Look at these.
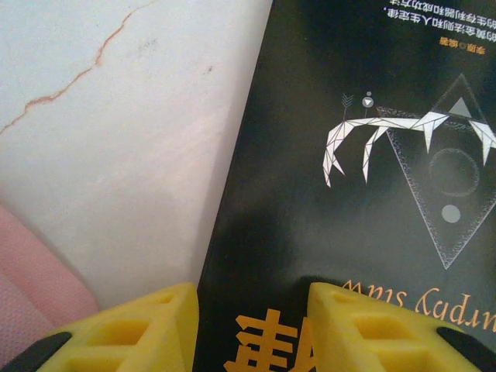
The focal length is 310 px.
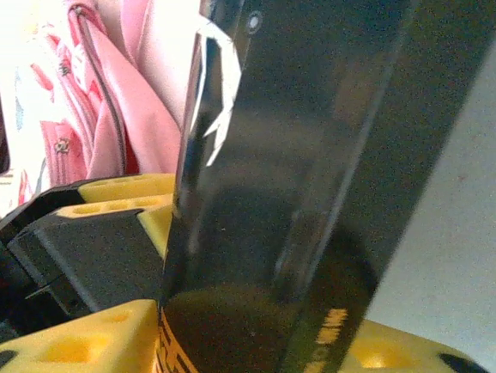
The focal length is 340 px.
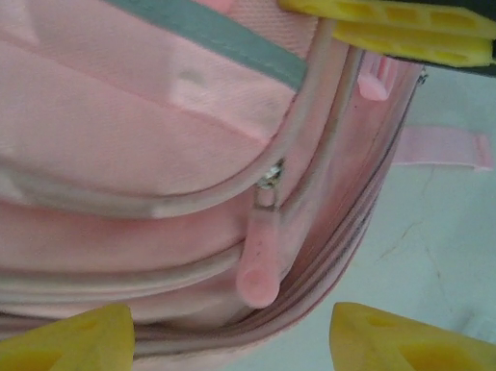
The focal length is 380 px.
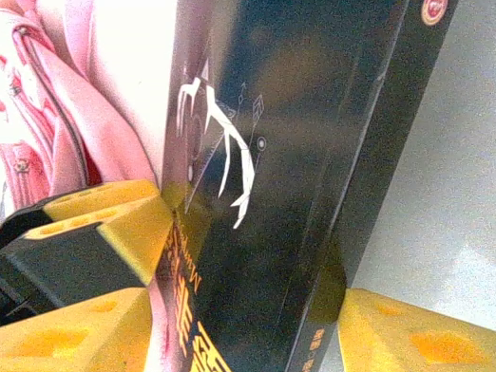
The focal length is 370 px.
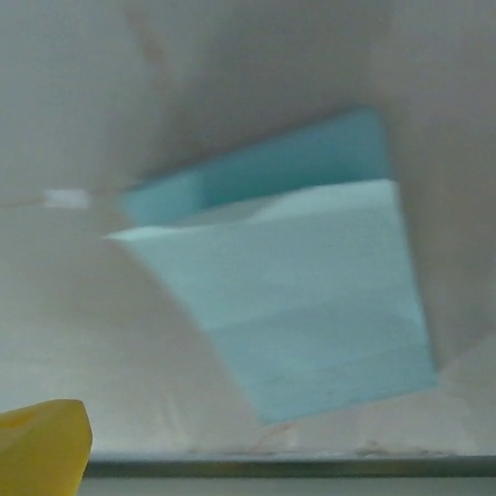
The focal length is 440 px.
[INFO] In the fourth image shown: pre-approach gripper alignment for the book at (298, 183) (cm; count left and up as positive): -1.2, 3.3
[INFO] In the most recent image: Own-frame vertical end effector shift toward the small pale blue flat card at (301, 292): up
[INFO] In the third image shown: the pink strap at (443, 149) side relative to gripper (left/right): right
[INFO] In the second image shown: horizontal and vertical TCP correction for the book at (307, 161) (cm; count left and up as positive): -1.3, 5.3
